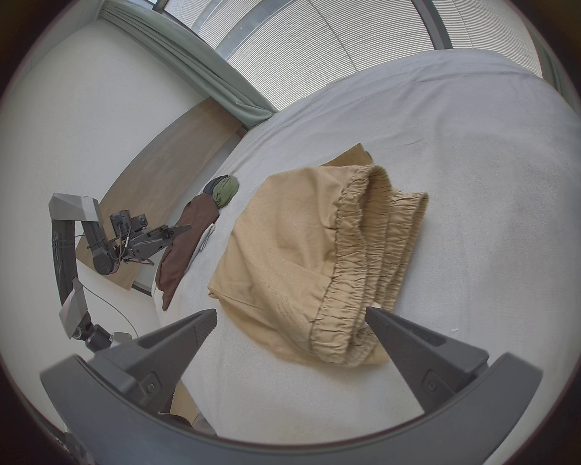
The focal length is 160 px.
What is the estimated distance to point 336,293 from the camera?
11.2cm

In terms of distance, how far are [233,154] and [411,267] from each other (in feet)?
3.548

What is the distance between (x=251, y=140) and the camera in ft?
2.764

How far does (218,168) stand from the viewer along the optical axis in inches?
40.85

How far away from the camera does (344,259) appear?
125 mm

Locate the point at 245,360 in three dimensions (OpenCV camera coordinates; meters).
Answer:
(-0.052, 0.151, 0.151)

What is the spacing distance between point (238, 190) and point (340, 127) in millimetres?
344

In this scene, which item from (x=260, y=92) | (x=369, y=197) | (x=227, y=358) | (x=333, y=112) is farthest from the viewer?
(x=260, y=92)

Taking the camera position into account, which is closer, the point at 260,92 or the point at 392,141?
the point at 392,141

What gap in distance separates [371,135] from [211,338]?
0.425 metres

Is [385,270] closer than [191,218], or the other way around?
[385,270]

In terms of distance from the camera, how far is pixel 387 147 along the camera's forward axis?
0.609 ft

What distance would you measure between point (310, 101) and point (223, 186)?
0.634 metres

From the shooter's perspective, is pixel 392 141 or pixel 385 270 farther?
pixel 392 141

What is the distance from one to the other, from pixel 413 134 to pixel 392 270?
20.6cm

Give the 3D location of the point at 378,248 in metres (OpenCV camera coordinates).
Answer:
(0.071, 0.012, 0.115)

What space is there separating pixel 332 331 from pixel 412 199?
0.398 feet

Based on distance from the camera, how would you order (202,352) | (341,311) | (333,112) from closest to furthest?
(341,311) → (202,352) → (333,112)

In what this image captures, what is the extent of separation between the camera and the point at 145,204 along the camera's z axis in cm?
69.7

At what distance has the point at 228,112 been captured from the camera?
1084mm

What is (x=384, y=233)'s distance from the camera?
0.114 meters

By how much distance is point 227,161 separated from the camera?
2.948 ft

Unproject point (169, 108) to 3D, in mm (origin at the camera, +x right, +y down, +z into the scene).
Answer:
(-868, -895, 765)
